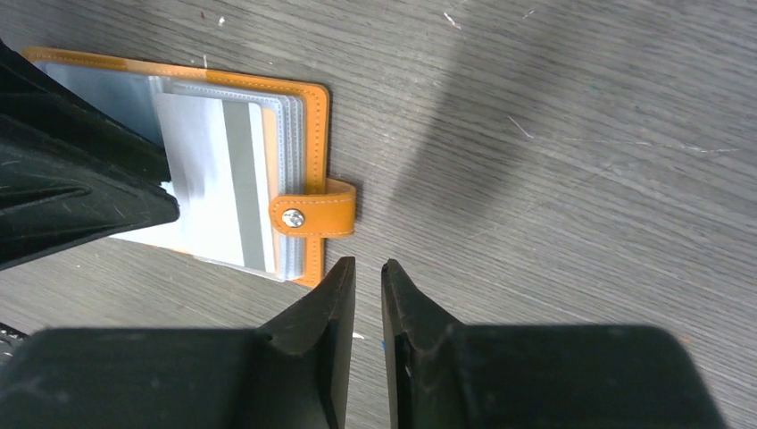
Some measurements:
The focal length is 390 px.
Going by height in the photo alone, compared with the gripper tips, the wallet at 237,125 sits higher.
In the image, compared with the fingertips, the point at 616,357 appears lower.
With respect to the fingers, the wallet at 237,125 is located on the left.
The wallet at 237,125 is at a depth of 16.7 cm.
